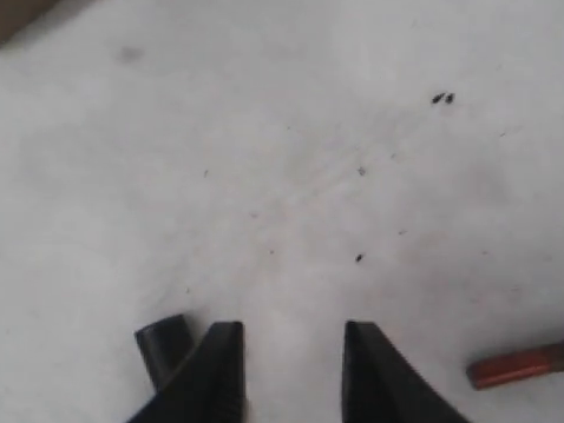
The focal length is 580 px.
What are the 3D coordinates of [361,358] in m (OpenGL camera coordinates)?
(0.013, -0.025, -0.098)

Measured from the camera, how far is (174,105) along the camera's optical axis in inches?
8.50

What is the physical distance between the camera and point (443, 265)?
0.693 ft

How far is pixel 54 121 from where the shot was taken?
0.707 feet

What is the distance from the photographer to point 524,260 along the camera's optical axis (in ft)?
0.692

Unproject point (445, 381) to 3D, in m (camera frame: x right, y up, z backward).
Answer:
(0.058, -0.061, -0.209)

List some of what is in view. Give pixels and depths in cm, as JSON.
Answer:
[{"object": "short black sleeve", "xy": [161, 348], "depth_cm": 19.7}]

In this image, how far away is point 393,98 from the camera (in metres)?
0.216

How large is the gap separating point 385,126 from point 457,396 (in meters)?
0.100

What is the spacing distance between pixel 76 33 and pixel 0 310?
10.5cm

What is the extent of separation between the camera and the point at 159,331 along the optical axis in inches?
7.80

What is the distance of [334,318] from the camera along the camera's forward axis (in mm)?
210

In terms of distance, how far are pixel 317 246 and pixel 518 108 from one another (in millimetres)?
90

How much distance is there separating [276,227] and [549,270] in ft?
0.326

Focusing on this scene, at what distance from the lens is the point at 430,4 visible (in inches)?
8.60
